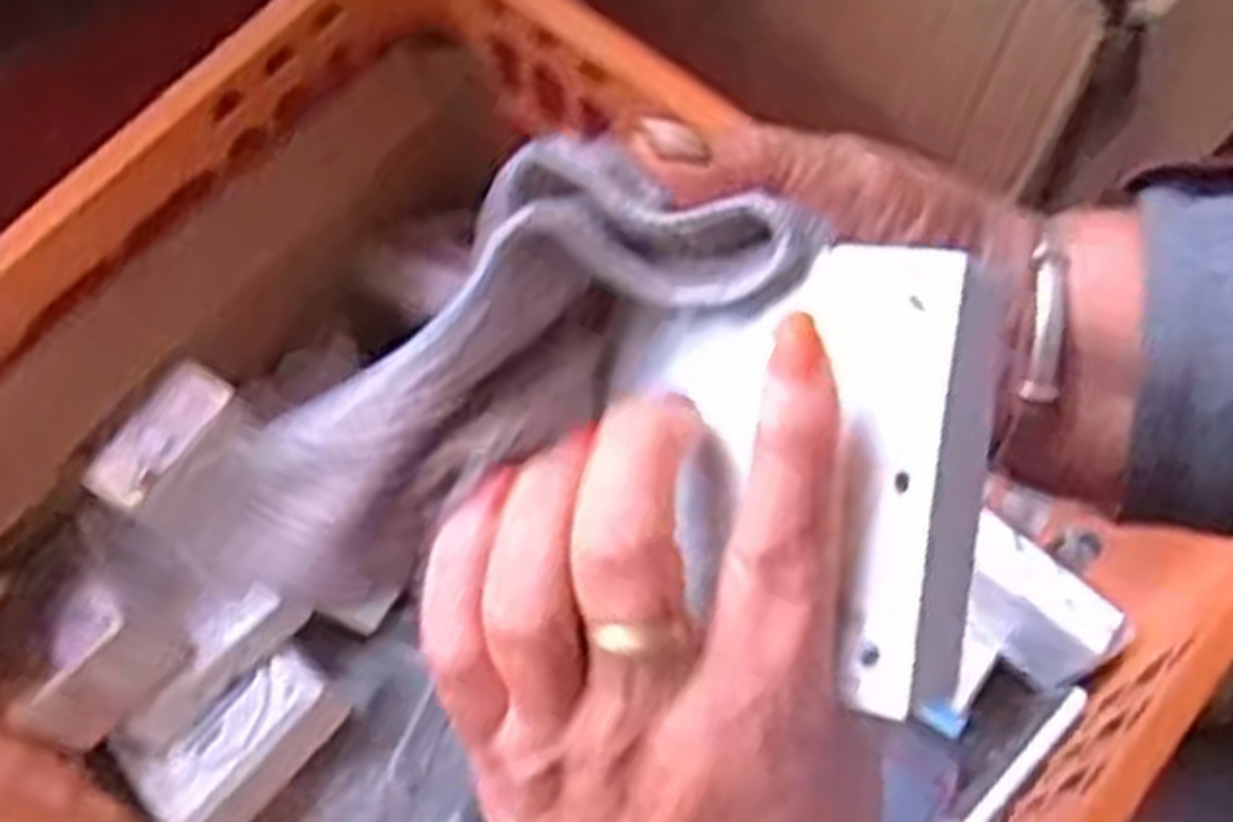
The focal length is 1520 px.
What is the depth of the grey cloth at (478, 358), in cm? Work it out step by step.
Opposite edges: (260, 580), (758, 194)
Actual size ≈ 12.9 cm
Apparent size = √((758 − 260)² + (580 − 194)²) = 630 px
Depth = focal length × actual size / apparent size = 1520 × 12.9 / 630 = 31.1 cm
